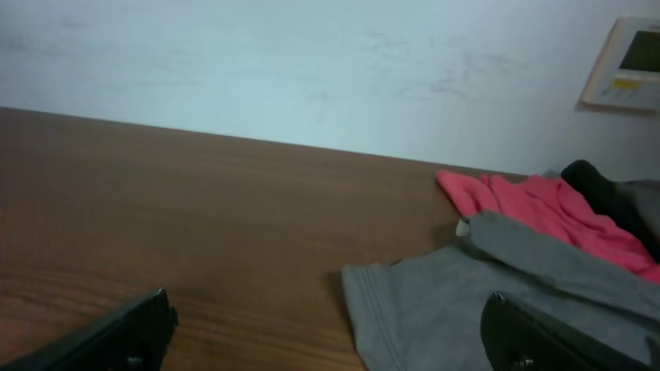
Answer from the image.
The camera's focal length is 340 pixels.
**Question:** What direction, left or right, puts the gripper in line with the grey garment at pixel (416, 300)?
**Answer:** right

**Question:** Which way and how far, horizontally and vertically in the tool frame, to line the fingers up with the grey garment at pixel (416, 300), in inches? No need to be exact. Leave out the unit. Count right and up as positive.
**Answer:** 3, -6

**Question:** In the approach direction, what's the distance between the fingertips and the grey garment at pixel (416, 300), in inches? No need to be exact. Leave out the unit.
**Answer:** 7

